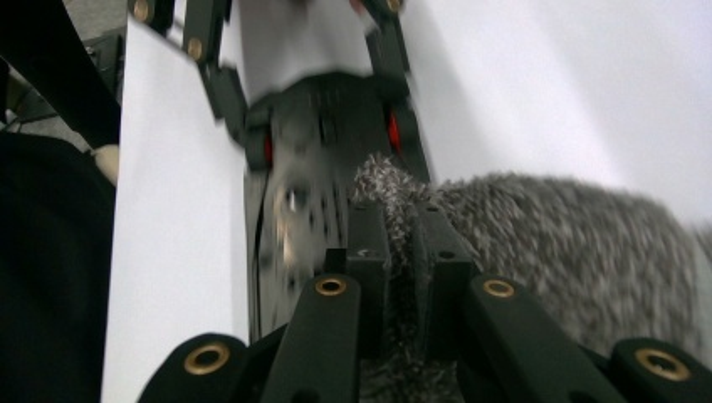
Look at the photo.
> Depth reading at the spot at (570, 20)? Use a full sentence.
In this image, the depth of the spot at (570, 20) is roughly 199 mm.
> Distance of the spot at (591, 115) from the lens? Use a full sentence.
The spot at (591, 115) appears at a camera distance of 173 mm.
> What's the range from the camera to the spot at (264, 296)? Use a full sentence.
The spot at (264, 296) sits 102 mm from the camera.
